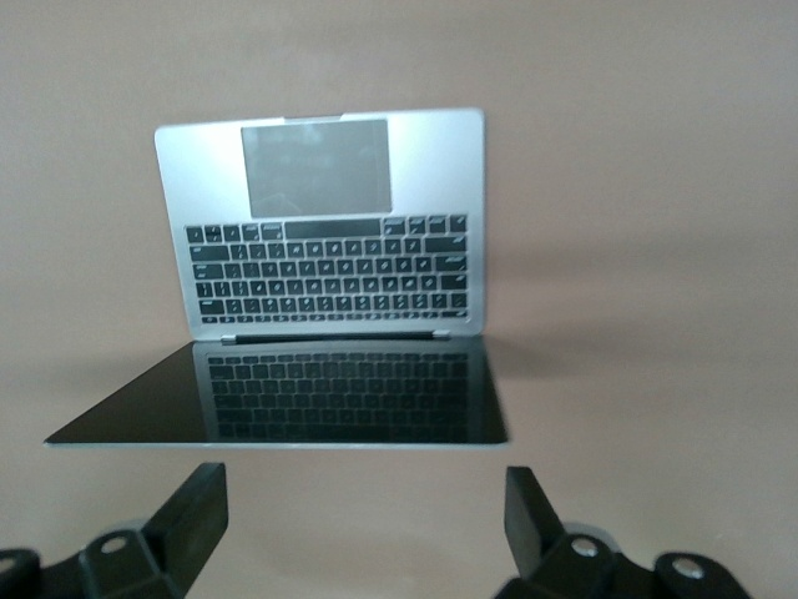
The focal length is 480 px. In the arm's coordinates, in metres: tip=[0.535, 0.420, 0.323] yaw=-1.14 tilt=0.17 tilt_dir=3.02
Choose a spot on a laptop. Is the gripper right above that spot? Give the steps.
Laptop: at (331, 256)
Where the gripper would land: (415, 279)
Error right in the image ≈ -0.083 m
Error up in the image ≈ 0.023 m
Image right, in the arm's axes = (cos(yaw), sin(yaw)) = (cos(-1.14), sin(-1.14)) = (0.418, -0.909)
Image up, in the arm's axes = (-sin(yaw), cos(yaw)) = (0.909, 0.418)
Move = error right * image right + error up * image up = -0.083 * (0.418, -0.909) + 0.023 * (0.909, 0.418) = (-0.014, 0.085) m
Goal = tip + move = (0.535, 0.420) + (-0.014, 0.085) = (0.521, 0.505) m
Distance to move = sqrt((-0.014)^2 + 0.085^2) = 0.086 m
Lined up (within 0.02 m)? 0.086 >= 0.02, so no
